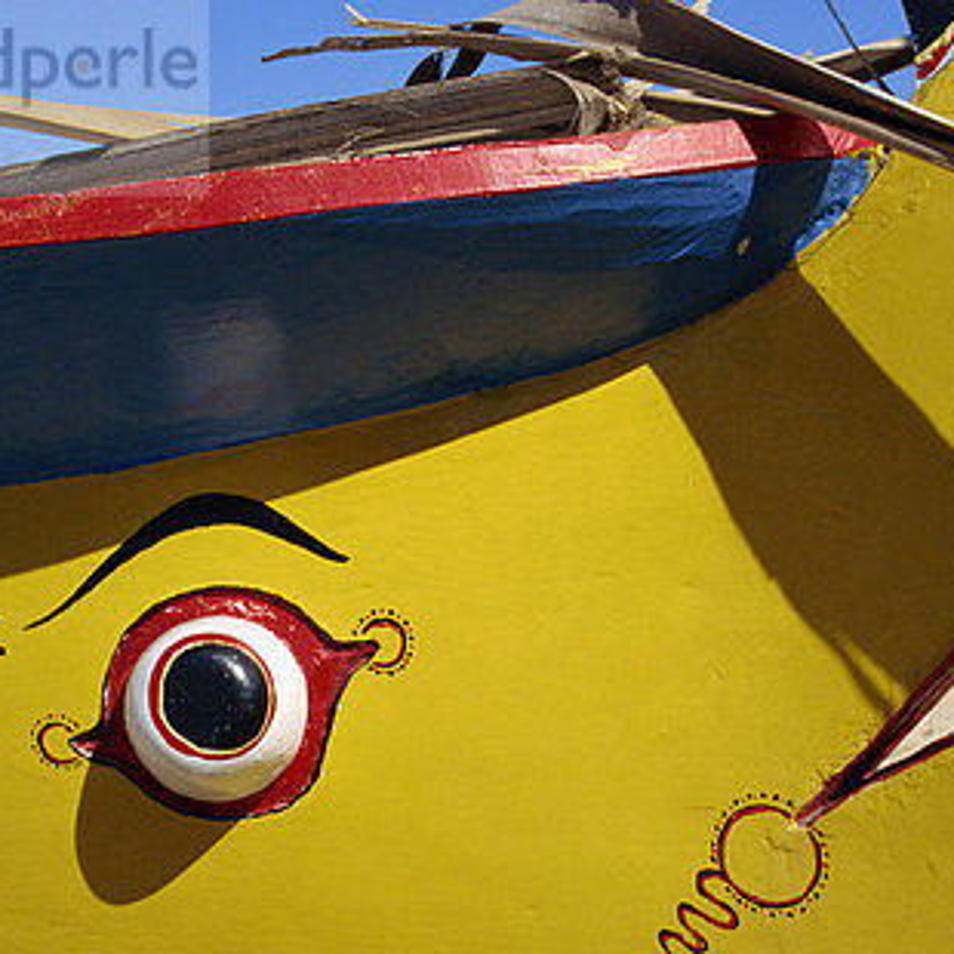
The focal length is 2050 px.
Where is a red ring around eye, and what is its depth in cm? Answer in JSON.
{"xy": [204, 718], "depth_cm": 82.4}
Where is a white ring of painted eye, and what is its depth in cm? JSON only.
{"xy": [207, 764], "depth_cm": 82.6}
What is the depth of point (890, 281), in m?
0.830
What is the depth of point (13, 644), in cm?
86.9
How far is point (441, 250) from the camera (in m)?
0.819
